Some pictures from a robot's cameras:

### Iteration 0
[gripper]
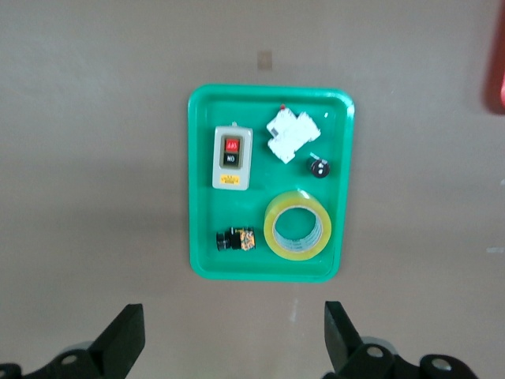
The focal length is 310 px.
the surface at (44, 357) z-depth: 24.4 in

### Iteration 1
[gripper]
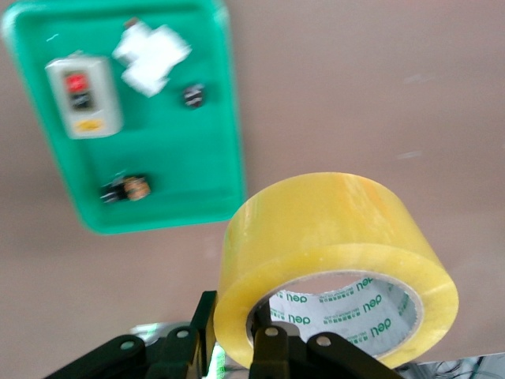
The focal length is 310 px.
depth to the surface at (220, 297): 4.8 in

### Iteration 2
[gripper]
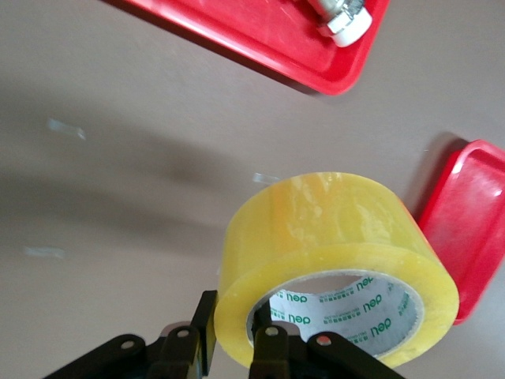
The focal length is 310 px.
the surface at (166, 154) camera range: 12.5 in
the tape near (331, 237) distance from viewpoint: 4.1 in

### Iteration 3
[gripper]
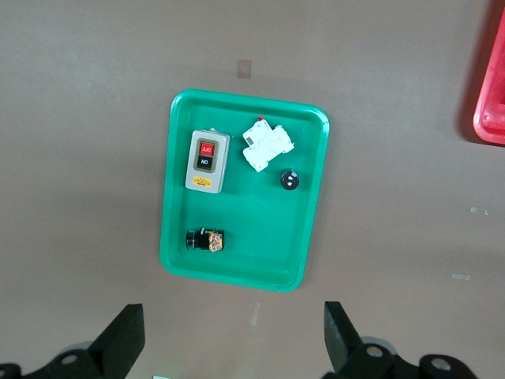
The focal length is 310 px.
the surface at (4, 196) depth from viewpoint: 23.2 in
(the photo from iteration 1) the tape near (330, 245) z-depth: 4.0 in
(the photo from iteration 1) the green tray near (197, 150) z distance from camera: 19.1 in
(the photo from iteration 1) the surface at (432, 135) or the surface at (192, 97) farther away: the surface at (432, 135)
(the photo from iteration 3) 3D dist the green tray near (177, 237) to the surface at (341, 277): 12.4 in
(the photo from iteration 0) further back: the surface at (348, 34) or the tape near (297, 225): the tape near (297, 225)
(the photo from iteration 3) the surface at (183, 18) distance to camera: 19.7 in
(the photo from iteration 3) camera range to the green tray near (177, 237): 22.5 in
